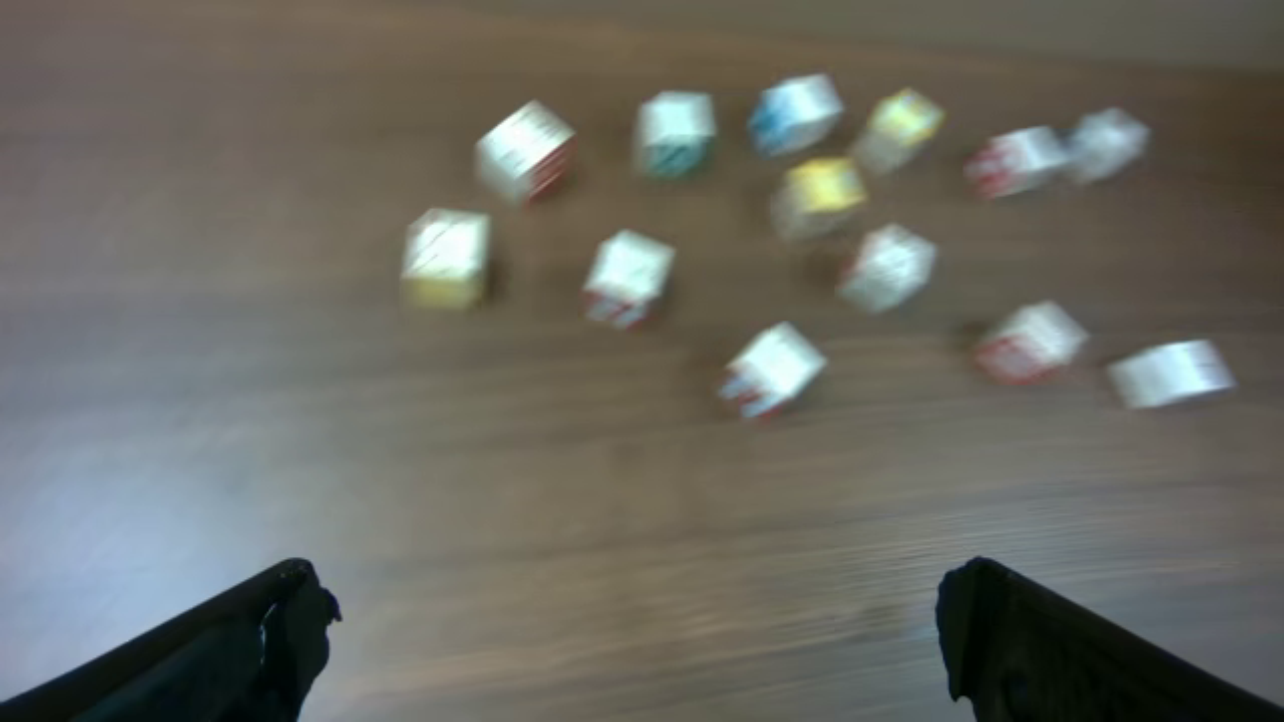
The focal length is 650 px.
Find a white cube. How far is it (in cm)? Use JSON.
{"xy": [1174, 372], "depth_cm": 36.8}
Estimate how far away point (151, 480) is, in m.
0.269
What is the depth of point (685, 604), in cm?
29.4
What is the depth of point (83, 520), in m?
0.259
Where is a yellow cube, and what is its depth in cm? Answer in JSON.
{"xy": [448, 239], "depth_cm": 30.6}
